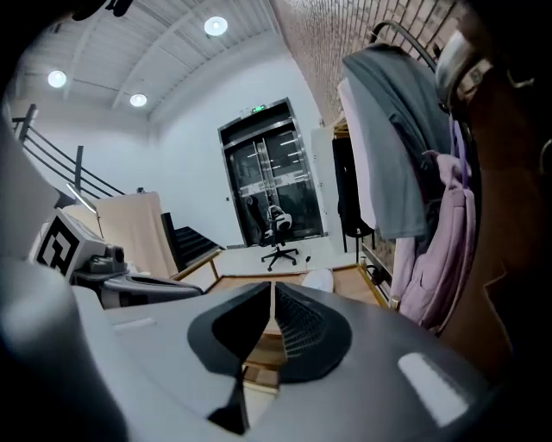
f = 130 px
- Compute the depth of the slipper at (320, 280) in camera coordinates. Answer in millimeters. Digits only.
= 393
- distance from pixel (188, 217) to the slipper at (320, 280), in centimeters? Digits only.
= 426.6
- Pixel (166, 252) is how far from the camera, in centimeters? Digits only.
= 222.5
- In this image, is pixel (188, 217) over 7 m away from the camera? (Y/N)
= N.
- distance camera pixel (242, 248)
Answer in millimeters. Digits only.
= 3389
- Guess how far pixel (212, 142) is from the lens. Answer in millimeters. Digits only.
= 2958
